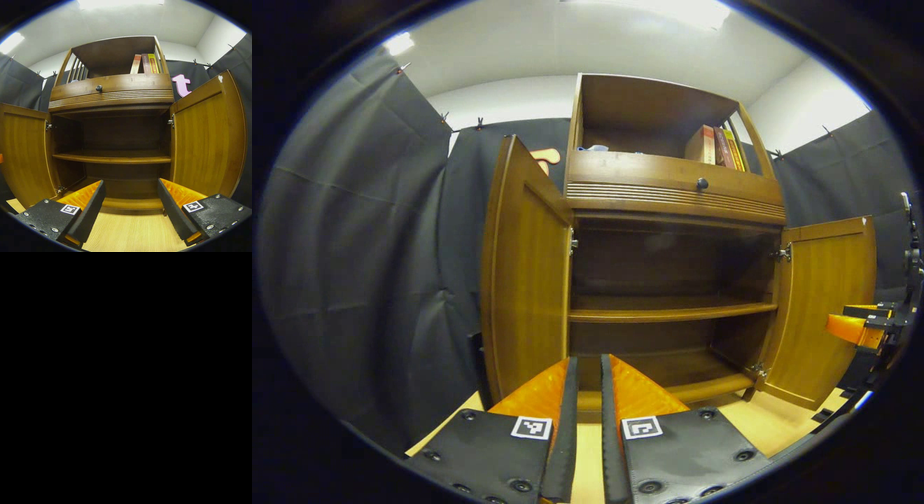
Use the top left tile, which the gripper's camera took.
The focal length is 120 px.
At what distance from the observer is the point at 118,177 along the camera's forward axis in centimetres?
82.4

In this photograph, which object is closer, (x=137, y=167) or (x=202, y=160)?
(x=202, y=160)

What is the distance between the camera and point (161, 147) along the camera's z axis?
680 mm

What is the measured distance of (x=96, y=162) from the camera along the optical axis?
0.437 m

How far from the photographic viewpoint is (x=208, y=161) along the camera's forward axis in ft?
0.574

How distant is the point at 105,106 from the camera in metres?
0.429

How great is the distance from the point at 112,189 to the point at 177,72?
1.364 m

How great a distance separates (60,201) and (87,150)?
67.9 cm

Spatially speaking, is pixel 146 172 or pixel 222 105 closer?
pixel 222 105

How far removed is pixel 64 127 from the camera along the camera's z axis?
604 mm

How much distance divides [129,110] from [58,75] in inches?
18.85

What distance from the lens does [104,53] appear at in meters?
0.706

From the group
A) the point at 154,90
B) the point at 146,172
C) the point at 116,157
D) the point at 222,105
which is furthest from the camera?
the point at 146,172

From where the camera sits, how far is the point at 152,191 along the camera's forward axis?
615mm

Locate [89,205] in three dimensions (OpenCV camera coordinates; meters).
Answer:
(-0.035, 0.086, 0.077)

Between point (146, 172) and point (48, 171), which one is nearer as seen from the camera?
point (48, 171)

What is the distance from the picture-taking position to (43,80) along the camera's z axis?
1140 mm

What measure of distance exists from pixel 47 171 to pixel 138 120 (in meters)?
0.694

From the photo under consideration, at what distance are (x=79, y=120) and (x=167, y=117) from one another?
58.4cm

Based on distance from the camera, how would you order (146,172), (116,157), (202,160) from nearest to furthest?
1. (202,160)
2. (116,157)
3. (146,172)

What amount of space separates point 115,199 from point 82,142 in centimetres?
54.5

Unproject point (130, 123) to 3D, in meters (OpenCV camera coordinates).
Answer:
(0.029, -0.019, 0.815)

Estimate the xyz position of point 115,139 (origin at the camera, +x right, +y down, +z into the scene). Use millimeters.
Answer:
(-75, 115, 810)
